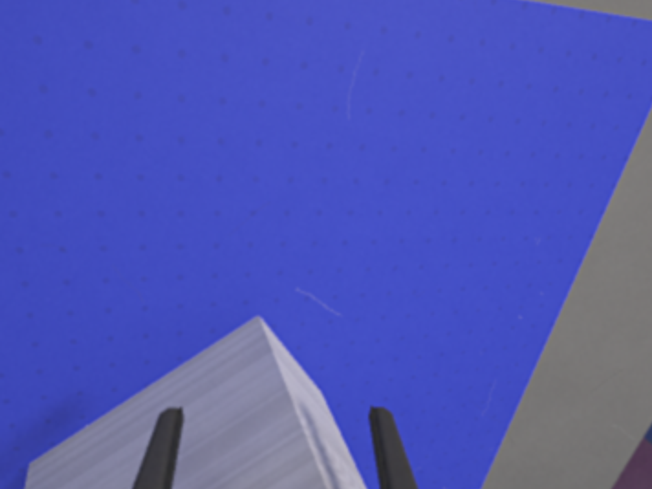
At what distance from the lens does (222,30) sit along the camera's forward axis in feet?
0.457

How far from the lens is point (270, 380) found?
15.9cm

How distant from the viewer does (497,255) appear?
21.4 centimetres

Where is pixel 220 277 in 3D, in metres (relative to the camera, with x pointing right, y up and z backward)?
(-0.037, -0.012, -0.174)

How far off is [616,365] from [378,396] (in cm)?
14.9

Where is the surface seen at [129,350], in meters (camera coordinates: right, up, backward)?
(-0.071, -0.038, -0.175)

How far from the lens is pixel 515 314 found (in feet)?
0.774

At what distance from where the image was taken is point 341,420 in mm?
230

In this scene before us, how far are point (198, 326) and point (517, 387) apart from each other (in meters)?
0.175

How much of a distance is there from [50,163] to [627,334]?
0.934 feet

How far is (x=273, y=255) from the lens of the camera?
0.581 feet

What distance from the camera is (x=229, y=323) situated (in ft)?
0.603

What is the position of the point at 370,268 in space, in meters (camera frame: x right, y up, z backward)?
(0.017, -0.010, -0.195)

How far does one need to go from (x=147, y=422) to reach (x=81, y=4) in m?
0.131

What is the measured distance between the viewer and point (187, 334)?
0.180 metres

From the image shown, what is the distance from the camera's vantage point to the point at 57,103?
0.133 m
